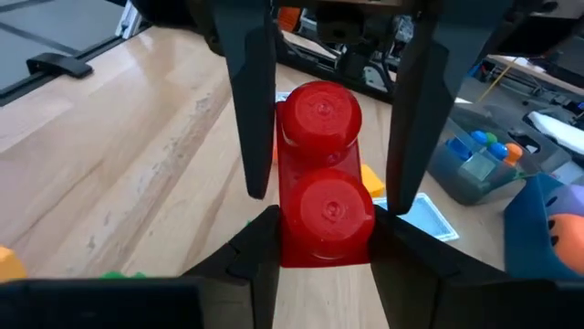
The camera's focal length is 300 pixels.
Going by depth from the camera, is the surface at [61, 196] the nearer one relative to the surface at [367, 210]?
(a) Yes (b) No
b
Which of the red two-stud plastic brick at [321, 174] and the surface at [368, 173] is at the front, depth-wise?
(a) the red two-stud plastic brick at [321, 174] (b) the surface at [368, 173]
a
Given the surface at [560, 105] and the surface at [66, 175], return the one farther from the camera.
(a) the surface at [66, 175] (b) the surface at [560, 105]
b
Does the surface at [438, 45] fall at a range of less than 16 centimeters from the camera?
(a) Yes (b) No
a
